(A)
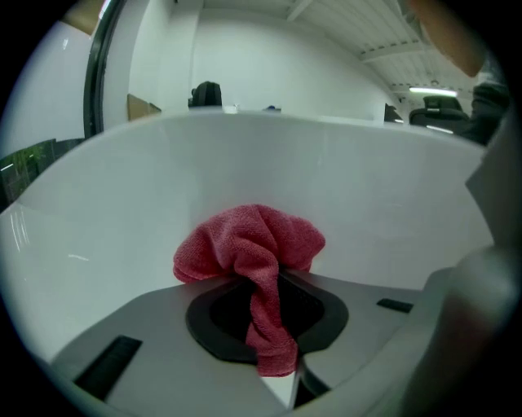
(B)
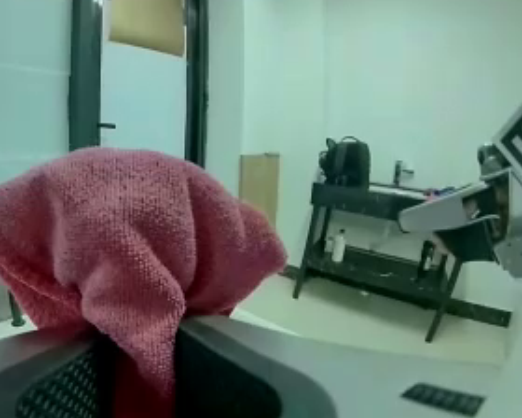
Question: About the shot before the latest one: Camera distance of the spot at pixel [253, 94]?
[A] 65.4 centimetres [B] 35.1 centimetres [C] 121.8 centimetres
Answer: C

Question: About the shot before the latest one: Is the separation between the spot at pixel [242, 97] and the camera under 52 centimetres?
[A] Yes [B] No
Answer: B

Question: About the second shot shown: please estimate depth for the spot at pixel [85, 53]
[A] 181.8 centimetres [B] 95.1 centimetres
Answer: B

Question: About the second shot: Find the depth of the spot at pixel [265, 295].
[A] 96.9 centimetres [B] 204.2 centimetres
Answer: B

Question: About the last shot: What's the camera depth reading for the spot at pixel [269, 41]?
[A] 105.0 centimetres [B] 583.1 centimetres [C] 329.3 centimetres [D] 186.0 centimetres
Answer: D

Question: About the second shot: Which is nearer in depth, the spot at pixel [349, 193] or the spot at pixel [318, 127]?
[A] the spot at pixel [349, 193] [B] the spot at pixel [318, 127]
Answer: A

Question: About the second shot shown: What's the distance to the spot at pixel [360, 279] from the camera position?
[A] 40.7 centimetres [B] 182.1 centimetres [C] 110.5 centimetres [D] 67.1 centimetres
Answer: B

